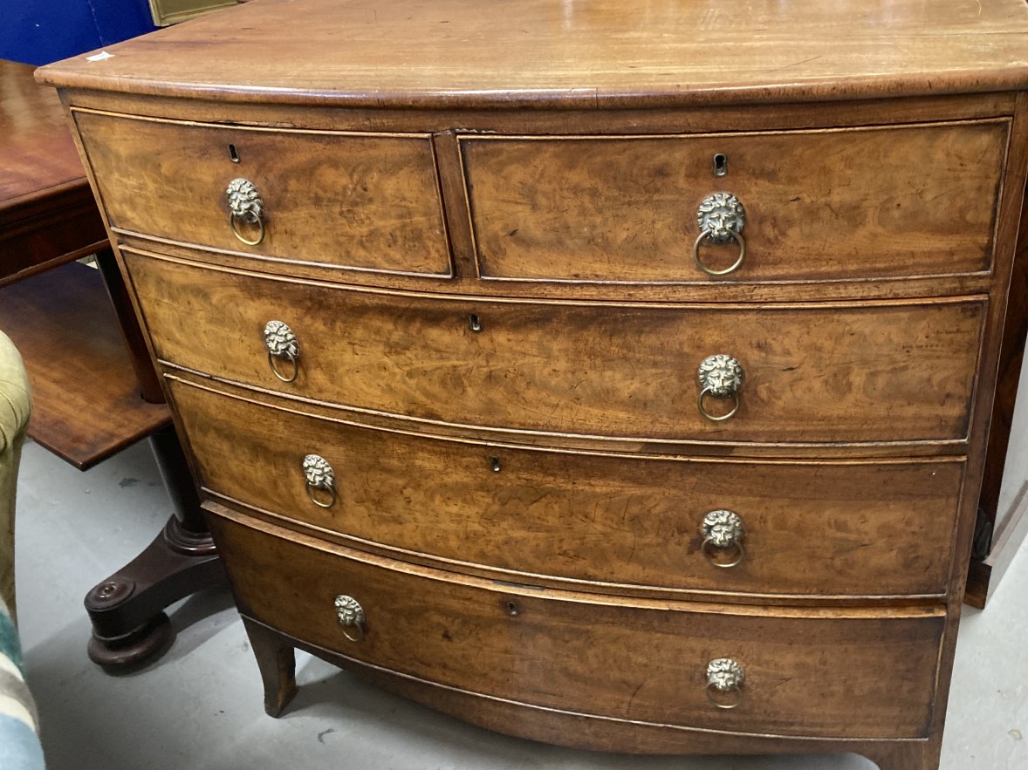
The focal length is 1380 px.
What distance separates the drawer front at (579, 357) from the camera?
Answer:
Approximately 1.53 metres.
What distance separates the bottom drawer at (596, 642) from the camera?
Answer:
About 1.73 metres.
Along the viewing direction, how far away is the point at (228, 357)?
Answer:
The point at (228, 357) sits about 1.72 metres away.
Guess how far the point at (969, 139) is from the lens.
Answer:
Looks like 1.36 metres.
